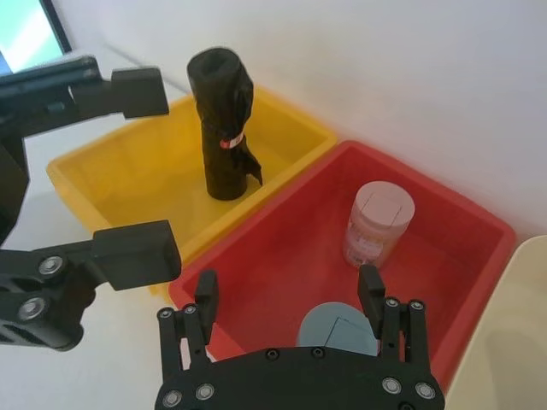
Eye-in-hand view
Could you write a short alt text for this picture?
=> Black robotic grippers reach over a row of colourful plastic bins holding a few objects.
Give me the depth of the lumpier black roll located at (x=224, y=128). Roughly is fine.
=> ~12 inches
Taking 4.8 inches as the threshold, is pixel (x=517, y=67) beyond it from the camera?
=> yes
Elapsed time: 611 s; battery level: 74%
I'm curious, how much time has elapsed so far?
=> 611 seconds
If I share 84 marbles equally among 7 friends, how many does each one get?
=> Each friend gets 12 marbles.
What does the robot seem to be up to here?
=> Picking or sorting objects in bins
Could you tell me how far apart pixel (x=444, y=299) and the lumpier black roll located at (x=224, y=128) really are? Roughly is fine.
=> ~10 inches
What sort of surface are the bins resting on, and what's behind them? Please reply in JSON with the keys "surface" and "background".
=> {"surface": "white tabletop", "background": "plain white wall"}
